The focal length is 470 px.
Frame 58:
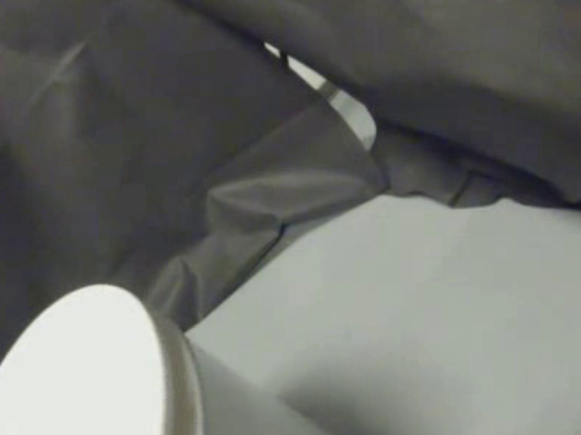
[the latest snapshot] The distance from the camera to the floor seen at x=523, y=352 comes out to 19.9in.
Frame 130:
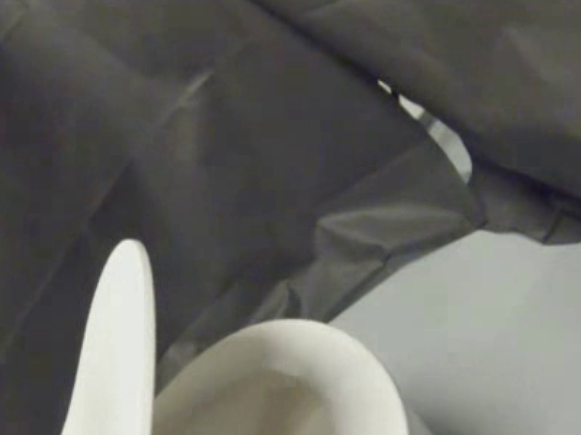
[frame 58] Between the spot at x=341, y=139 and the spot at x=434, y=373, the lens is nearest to the spot at x=434, y=373.
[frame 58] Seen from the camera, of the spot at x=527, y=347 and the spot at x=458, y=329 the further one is the spot at x=458, y=329.
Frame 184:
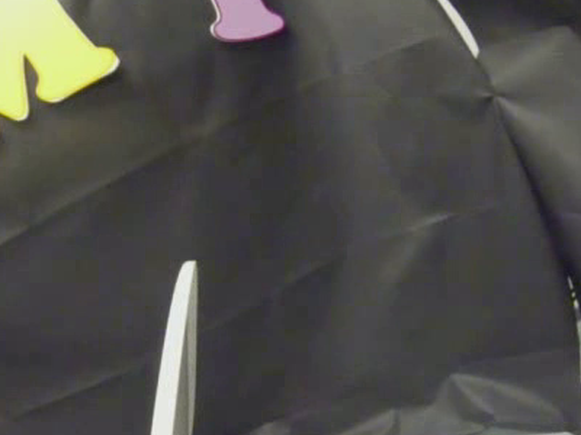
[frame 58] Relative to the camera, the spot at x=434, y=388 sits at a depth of 22.0in.
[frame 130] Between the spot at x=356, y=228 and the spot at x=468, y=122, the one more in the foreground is the spot at x=468, y=122.
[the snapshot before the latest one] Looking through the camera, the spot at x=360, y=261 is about 43.6in away.
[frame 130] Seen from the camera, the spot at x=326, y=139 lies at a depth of 39.1in.
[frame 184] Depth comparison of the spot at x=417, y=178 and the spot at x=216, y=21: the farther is the spot at x=417, y=178.
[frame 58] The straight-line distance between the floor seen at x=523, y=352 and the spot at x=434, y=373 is 5.2in.
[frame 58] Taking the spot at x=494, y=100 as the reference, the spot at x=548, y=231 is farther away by 4.4in.
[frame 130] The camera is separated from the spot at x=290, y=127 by 38.3in.
